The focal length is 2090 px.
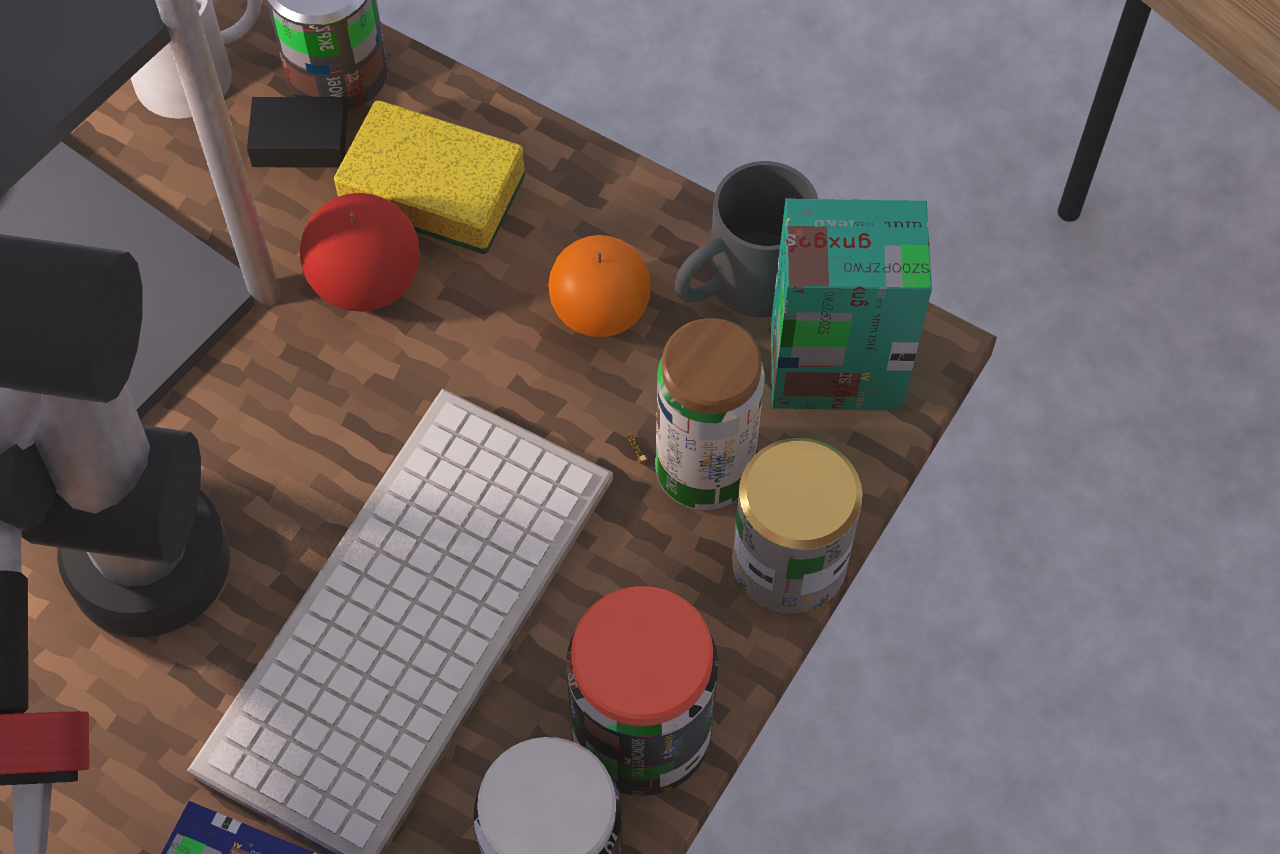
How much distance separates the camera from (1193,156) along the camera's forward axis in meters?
2.615

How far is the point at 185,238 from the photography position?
1.447 meters

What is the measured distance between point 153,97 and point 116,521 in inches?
15.94

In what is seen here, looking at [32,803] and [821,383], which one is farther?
[821,383]

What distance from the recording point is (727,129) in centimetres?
263.2

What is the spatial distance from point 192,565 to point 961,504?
4.142 ft

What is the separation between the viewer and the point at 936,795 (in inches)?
88.12

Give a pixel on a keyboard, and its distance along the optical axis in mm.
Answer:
(402,629), 1315 mm

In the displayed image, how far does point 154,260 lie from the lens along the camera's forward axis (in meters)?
1.439

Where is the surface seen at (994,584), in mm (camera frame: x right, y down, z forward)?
(398, 177, 2350)

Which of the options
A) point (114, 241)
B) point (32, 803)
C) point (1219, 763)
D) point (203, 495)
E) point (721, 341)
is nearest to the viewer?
point (32, 803)

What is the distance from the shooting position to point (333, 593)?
4.350ft

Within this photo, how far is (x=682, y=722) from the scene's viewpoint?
1.177 metres

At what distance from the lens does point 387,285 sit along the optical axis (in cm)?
139.1

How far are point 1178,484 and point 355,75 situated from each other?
1.279 metres

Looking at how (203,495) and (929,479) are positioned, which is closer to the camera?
(203,495)

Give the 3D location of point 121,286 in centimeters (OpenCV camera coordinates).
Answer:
(-26.8, -7.3, 108.3)

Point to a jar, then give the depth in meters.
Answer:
(707, 412), 1.246 meters

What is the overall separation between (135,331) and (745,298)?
0.455m
